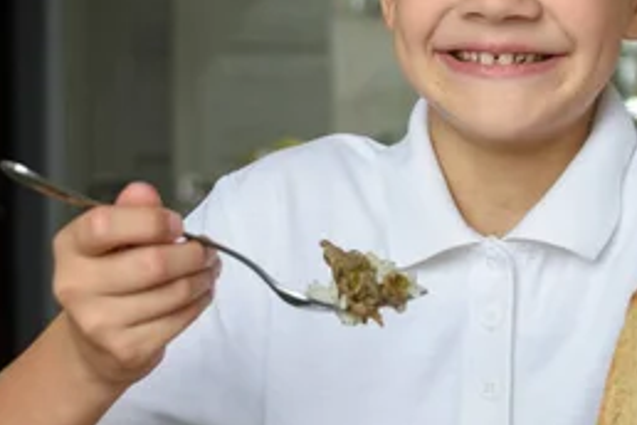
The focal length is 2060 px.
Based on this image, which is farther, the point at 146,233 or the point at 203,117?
the point at 203,117

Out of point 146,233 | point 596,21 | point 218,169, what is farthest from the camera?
point 218,169

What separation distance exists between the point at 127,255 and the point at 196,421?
0.43 m

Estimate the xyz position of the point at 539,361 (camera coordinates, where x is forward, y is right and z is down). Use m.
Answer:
(1.45, 0.16, 0.11)

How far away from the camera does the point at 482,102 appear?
54.9 inches

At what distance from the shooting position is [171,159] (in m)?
6.91

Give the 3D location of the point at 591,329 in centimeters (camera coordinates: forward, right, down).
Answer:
(145, 19, 8)

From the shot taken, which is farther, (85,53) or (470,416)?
(85,53)

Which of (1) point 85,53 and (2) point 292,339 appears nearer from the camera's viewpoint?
(2) point 292,339

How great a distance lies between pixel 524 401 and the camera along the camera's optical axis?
1453 mm

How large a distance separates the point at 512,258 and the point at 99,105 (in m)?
5.59

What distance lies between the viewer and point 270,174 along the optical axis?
5.21 feet

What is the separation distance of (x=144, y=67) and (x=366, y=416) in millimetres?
5495

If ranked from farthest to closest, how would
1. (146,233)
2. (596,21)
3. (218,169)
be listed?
(218,169), (596,21), (146,233)

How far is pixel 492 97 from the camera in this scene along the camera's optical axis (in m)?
1.39

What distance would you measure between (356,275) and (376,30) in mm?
4294

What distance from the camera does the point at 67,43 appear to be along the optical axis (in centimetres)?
684

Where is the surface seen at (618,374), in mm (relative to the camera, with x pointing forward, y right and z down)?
(1113, 163, 88)

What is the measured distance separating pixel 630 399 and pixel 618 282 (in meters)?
0.37

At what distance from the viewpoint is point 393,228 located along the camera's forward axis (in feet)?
4.90

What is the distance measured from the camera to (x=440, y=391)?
1477mm

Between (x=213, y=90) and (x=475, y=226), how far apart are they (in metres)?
5.21

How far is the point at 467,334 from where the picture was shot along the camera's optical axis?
146 cm
